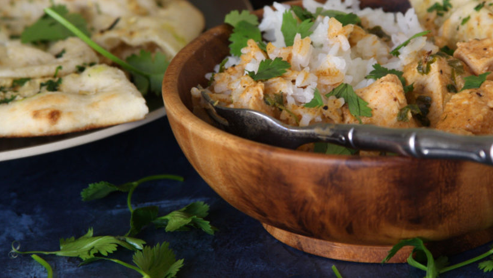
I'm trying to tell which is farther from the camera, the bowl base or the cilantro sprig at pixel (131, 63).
The cilantro sprig
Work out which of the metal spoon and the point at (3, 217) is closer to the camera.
The metal spoon
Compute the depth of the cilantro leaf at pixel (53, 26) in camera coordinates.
525 mm
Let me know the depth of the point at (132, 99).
455 mm
